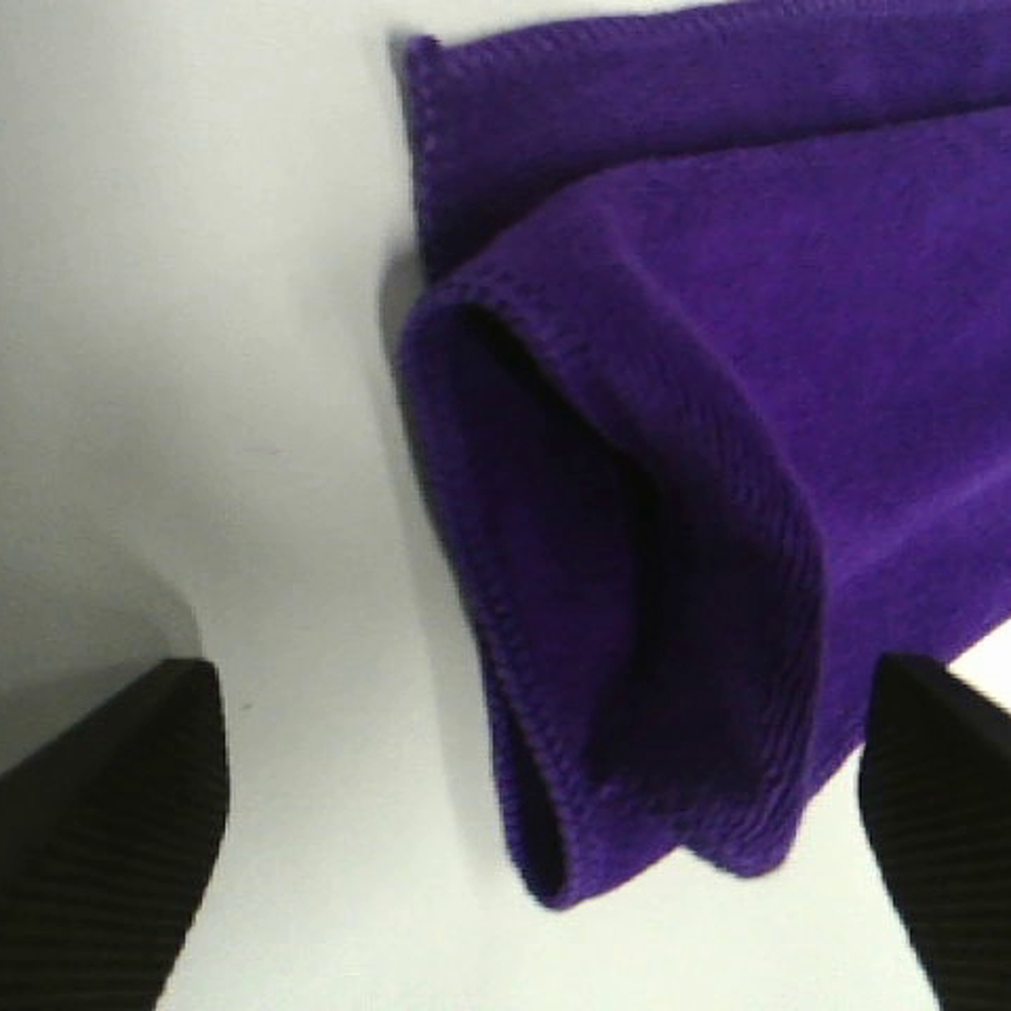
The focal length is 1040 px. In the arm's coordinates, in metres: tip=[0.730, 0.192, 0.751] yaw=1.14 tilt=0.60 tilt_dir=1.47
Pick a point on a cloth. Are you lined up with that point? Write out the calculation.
Cloth: pixel (687, 264)
Going straight down, the gripper lands at: (439, 664)
Offset right in the picture ≈ 0.030 m
Offset up in the picture ≈ 0.054 m
Picture right, in the arm's axes = (cos(yaw), sin(yaw)) = (cos(1.14), sin(1.14)) = (0.418, 0.909)
Picture up, in the arm's axes = (-sin(yaw), cos(yaw)) = (-0.909, 0.418)
Move = offset right × picture right + offset up × picture up = 0.030 × (0.418, 0.909) + 0.054 × (-0.909, 0.418) = (-0.037, 0.050) m
New position = tip + move = (0.730, 0.192) + (-0.037, 0.050) = (0.693, 0.242) m
Distance to move = √((-0.037)² + 0.050²) = 0.062 m
Lined up (within 0.02 m)? 0.062 ≥ 0.02, so no
